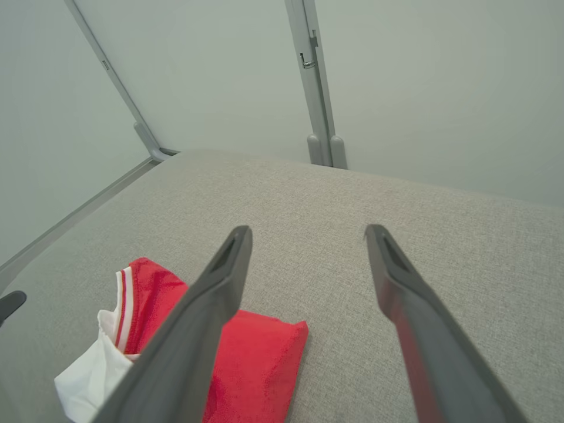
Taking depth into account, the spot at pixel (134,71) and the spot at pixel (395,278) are 121.9 cm apart.
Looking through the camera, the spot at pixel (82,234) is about 50.8 cm away.
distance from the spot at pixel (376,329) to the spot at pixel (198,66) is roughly 85.4 cm
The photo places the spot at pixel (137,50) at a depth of 95.5 cm.
